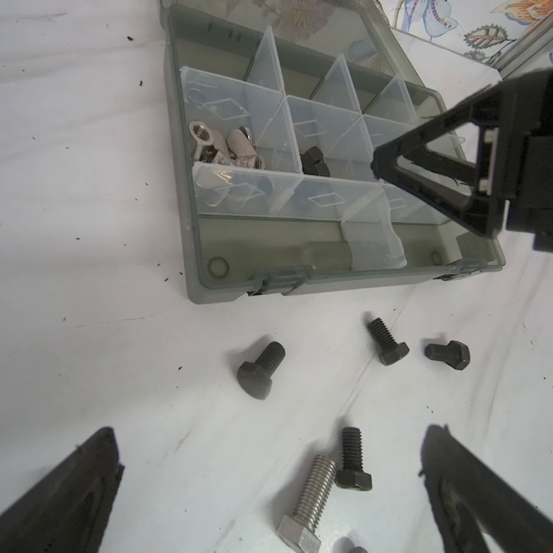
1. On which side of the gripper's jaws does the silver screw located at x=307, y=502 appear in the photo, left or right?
right
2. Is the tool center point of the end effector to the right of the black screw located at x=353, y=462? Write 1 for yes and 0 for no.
0
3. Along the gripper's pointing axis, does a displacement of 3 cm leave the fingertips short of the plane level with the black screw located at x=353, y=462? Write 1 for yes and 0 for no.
1
